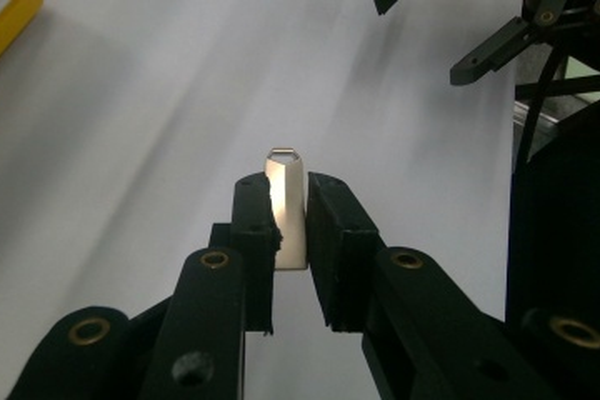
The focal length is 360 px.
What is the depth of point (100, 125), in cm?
22.1
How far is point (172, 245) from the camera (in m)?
0.204
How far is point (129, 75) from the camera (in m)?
0.238
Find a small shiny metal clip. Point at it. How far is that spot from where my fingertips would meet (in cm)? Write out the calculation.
Where the fingertips would meet: pixel (282, 206), depth ≈ 11.2 cm
Small shiny metal clip: pixel (282, 167), depth ≈ 9.7 cm
Forward = object depth − fingertip depth = 9.7 − 11.2 = -1.5 cm
Right of the fingertips ≈ -0.1 cm
Down from the fingertips ≈ -1.1 cm
Straight-line distance = √(forward² + right² + down²) = √((-1.5)² + (-0.1)² + (-1.1)²) = 1.9 cm
